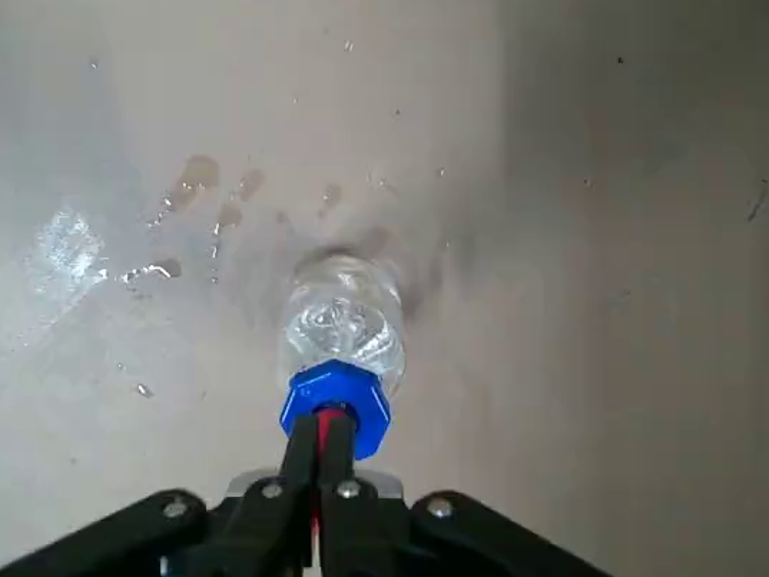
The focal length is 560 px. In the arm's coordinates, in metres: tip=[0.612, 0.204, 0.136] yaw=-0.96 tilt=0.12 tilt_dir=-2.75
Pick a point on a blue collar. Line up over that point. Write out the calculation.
Blue collar: pixel (335, 397)
Spot straight below the gripper: (332, 405)
Error right in the image ≈ 0.001 m
Error up in the image ≈ 0.003 m
Image right, in the arm's axes = (cos(yaw), sin(yaw)) = (cos(-0.96), sin(-0.96)) = (0.574, -0.819)
Image up, in the arm's axes = (-sin(yaw), cos(yaw)) = (0.819, 0.574)
Move = error right * image right + error up * image up = 0.001 * (0.574, -0.819) + 0.003 * (0.819, 0.574) = (0.003, 0.001) m
New position = tip + move = (0.612, 0.204) + (0.003, 0.001) = (0.615, 0.205) m
Distance to move = sqrt(0.003^2 + 0.001^2) = 0.003 m
Lined up before moving (within 0.02 m)? 0.003 < 0.02, so yes
